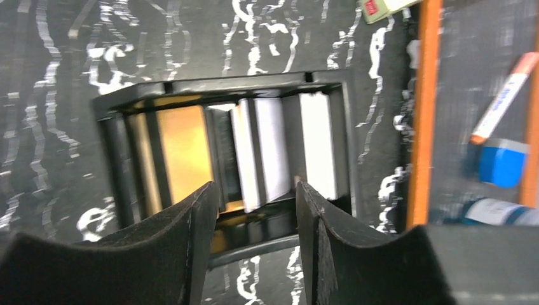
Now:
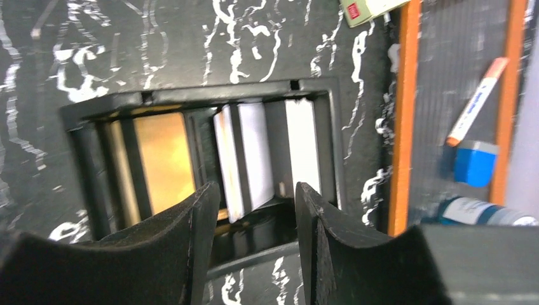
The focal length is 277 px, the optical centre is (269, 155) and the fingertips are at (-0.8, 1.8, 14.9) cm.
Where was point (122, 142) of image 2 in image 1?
[146, 132]
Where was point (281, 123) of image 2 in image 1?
[296, 117]
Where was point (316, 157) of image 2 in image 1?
[331, 152]
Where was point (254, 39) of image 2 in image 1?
[272, 37]
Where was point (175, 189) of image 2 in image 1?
[194, 179]
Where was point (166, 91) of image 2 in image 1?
[186, 82]
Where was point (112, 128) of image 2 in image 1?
[137, 119]
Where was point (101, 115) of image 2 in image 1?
[127, 105]
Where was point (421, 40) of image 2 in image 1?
[443, 36]
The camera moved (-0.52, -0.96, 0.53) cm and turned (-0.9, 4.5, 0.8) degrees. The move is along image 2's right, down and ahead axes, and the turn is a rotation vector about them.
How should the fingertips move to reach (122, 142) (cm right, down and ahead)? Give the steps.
Match in image 1: (146, 132)
Lens distortion: small
Without the rotation = (146, 132) rotated by (0.9, -4.5, -0.8) degrees = (118, 129)
Shift in y = 129 - 142 = -13 px
Pixels from centre = 129 - 155 = -26 px
Depth = (focal length * move down - pixels from centre * move ahead) / shift = (277 * (-0.96) - (-26) * 0.53) / (-13) = (-265.92 - (-13.78)) / (-13) = -252.14 / (-13) = 19.4 cm
Right of the camera = (x - centre x) * depth / focal length = (122 - 269) * 19.4 / 277 = -10.3 cm
Down from the camera = (y - centre y) * depth / focal length = (142 - 155) * 19.4 / 277 = -0.9 cm
From the fingertips = (right, down, depth) - fingertips = (-10.3, -0.9, 19.4) - (-0.8, 1.8, 14.9) = (-9.5, -2.7, 4.5) cm
Between the fingers? no
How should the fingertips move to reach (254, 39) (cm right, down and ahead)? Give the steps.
Match in image 1: (272, 37)
Lens distortion: small
Without the rotation = (272, 37) rotated by (0.9, -4.5, -0.8) degrees = (248, 32)
Shift in y = 32 - 39 = -7 px, too small to triangulate
Depth ≈ 24.5 cm
Right of the camera = (x - centre x) * depth / focal length = (254 - 269) * 24.5 / 277 = -1.3 cm
Down from the camera = (y - centre y) * depth / focal length = (39 - 155) * 24.5 / 277 = -10.3 cm
From the fingertips = (right, down, depth) - fingertips = (-1.3, -10.3, 24.5) - (-0.8, 1.8, 14.9) = (-0.5, -12.1, 9.6) cm
Between the fingers? no
